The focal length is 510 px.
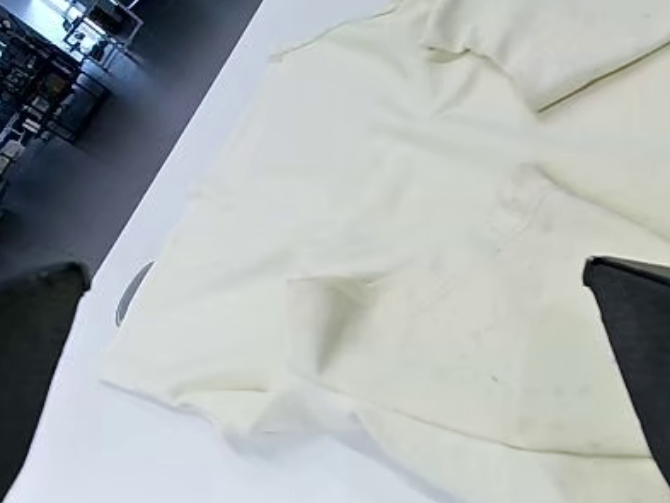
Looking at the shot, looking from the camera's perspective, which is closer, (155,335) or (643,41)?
(643,41)

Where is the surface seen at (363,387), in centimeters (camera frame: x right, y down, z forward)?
(1.2, 5.7, 21.4)

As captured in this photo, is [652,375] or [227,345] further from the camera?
[227,345]

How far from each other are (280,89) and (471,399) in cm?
37.1

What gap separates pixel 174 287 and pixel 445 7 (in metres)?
0.286

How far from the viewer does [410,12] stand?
378mm

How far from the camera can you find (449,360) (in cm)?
19.1

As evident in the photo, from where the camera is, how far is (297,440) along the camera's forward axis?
230 millimetres

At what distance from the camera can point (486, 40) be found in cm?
29.2

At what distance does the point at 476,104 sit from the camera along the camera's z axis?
274 millimetres

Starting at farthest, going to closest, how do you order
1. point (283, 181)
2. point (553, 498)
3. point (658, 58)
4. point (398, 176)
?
1. point (283, 181)
2. point (398, 176)
3. point (658, 58)
4. point (553, 498)

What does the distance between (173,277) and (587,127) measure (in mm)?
330

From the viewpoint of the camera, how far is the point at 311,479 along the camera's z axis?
21.4 centimetres

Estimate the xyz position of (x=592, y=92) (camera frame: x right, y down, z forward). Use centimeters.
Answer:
(11.2, -6.9, 21.8)

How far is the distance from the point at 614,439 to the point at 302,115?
0.344 meters

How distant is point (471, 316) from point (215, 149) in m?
0.379

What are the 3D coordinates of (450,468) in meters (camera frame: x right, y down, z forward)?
(0.039, 0.073, 0.170)

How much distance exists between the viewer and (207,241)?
42.4cm

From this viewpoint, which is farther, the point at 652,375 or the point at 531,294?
the point at 531,294

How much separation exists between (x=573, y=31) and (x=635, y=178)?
106 millimetres

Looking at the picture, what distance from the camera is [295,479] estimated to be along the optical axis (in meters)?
0.219

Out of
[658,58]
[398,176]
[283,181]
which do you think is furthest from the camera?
[283,181]

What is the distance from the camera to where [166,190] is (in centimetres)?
56.2
